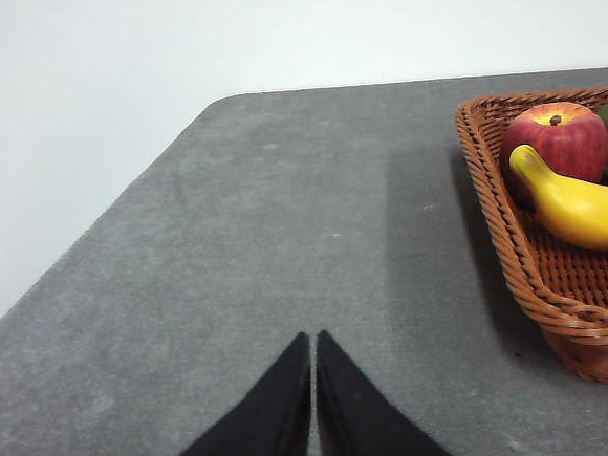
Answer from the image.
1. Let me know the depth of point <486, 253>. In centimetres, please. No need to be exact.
33 cm.
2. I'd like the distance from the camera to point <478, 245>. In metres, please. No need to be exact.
0.34 m.
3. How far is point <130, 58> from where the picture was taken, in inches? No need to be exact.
29 in.
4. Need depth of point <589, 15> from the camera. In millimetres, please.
621 mm.
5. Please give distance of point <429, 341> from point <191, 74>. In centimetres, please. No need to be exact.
60 cm.
